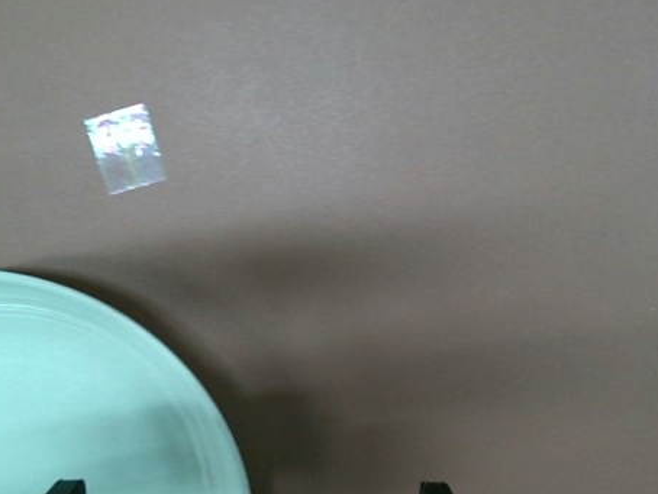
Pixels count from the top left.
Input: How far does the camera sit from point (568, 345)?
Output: 23.7 cm.
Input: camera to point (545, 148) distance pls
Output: 22.8 cm.
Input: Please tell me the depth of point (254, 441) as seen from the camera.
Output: 23.0 cm.
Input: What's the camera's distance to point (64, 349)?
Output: 21.3 cm.
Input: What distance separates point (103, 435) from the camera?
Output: 22.0 cm.
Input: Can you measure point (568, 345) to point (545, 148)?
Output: 8.1 cm.
